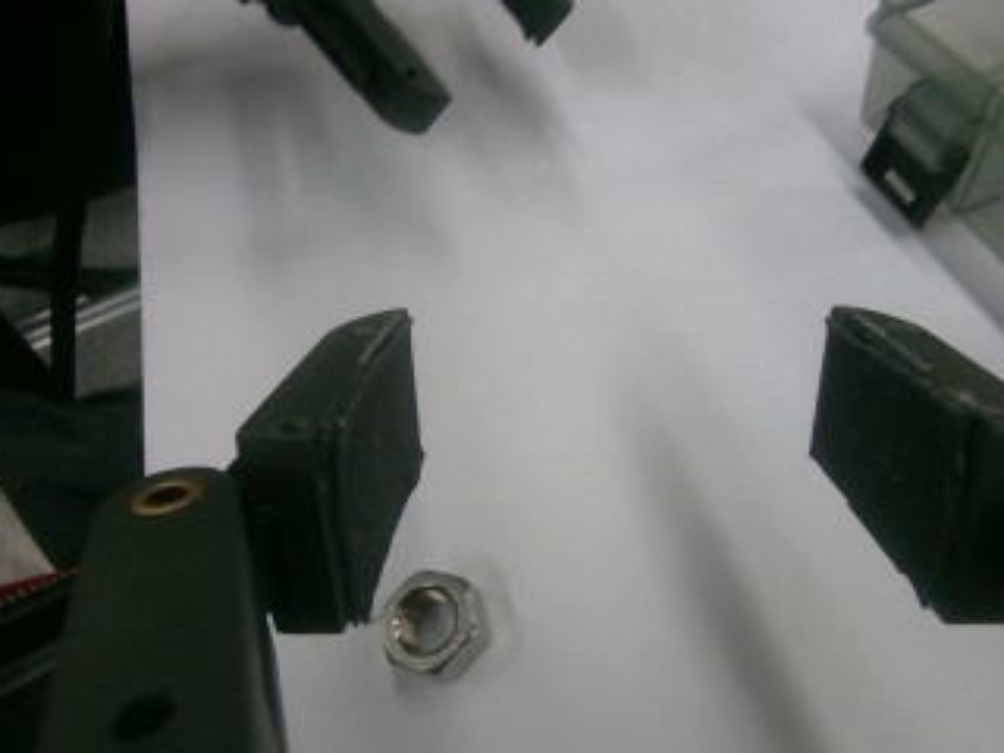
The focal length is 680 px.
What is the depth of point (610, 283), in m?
0.203
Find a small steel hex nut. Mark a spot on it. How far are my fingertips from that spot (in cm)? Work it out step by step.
Where the fingertips would meet: at (623, 416), depth ≈ 11.2 cm
Small steel hex nut: at (434, 597), depth ≈ 15.5 cm
Ahead = object depth - fingertip depth = 15.5 - 11.2 = 4.3 cm
Right of the fingertips ≈ -4.0 cm
Down from the fingertips ≈ 4.4 cm
Distance = √(ahead² + right² + down²) = √(4.3² + (-4.0)² + 4.4²) = 7.3 cm
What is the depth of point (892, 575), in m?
0.148
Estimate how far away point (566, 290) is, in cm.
20.5
